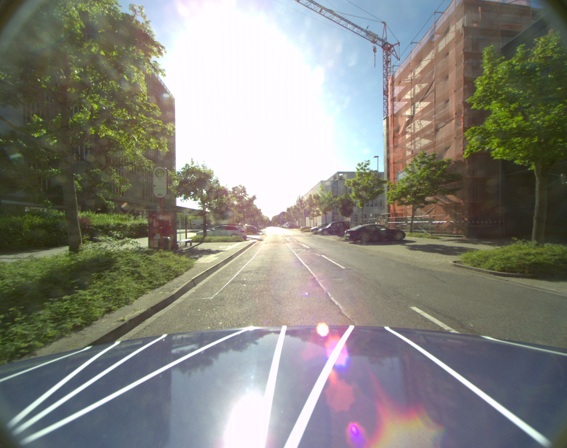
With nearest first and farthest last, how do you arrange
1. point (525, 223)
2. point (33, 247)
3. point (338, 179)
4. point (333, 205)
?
point (33, 247) → point (525, 223) → point (333, 205) → point (338, 179)

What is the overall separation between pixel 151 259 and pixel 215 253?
471 cm

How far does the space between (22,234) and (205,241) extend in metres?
9.12

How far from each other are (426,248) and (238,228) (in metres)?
14.8

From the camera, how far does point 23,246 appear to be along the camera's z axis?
410 inches

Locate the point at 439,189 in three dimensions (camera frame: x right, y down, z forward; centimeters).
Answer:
(1280, -306, 1643)

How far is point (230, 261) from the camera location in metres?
8.98

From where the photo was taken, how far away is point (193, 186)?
15461mm

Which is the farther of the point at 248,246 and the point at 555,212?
the point at 555,212

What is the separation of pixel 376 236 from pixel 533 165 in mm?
9286

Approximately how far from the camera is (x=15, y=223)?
1006 centimetres

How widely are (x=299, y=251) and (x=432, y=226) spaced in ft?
54.8

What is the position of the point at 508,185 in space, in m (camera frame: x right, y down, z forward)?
(19.44, -3.54, 17.30)

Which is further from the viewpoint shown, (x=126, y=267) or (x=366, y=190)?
(x=366, y=190)

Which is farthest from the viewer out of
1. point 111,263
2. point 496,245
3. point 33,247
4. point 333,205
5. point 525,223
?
point 333,205

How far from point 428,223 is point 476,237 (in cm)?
422

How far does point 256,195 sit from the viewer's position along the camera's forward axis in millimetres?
28631

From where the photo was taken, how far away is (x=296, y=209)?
1998 inches

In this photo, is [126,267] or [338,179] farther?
[338,179]

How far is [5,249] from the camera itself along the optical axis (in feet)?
31.9

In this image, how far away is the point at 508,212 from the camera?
56.7ft

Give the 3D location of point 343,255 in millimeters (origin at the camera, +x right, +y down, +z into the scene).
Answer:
(3030, 1489, 10216)

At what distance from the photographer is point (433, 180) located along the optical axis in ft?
61.0
